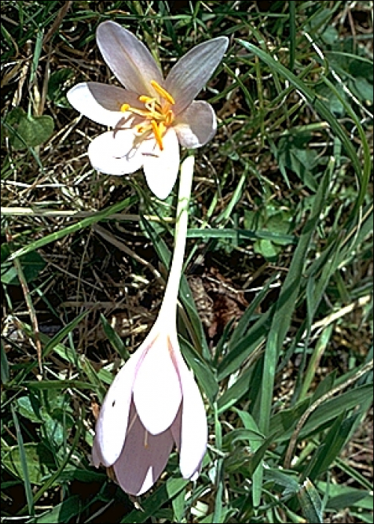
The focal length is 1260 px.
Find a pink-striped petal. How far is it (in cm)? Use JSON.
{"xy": [116, 413], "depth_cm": 46.2}
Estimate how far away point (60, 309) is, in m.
0.591
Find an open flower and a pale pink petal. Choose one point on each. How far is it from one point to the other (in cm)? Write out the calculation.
Open flower: pixel (148, 108), depth ≈ 50.7 cm
Pale pink petal: pixel (191, 423), depth ≈ 46.3 cm
Gap in the image plane ≈ 12.2 cm
Depth gap = 50.7 - 46.3 = 4.4 cm
Straight-line distance = √(gap in the image plane² + depth gap²) = √(12.2² + 4.4²) = 13.0 cm
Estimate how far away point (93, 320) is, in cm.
59.4
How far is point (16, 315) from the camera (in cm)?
58.0
